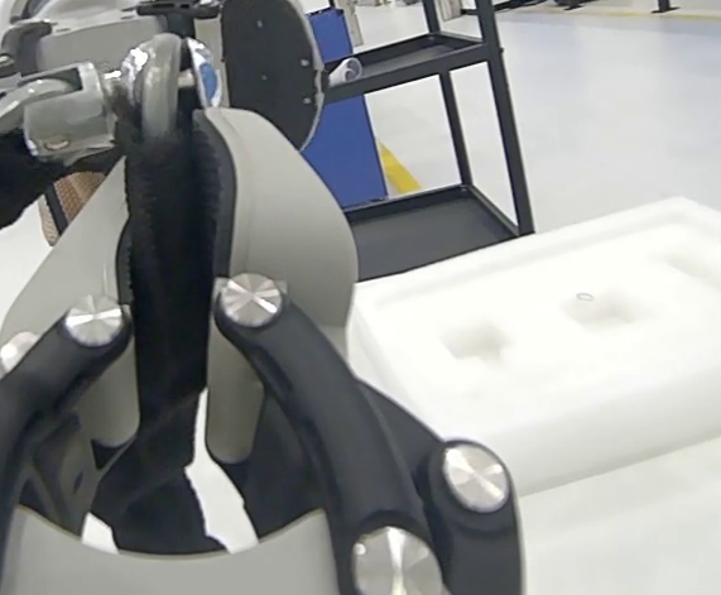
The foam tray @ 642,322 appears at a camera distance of 0.47 metres.
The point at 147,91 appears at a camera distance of 0.10 metres.
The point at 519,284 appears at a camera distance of 0.53 metres.
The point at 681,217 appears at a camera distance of 0.56 metres.
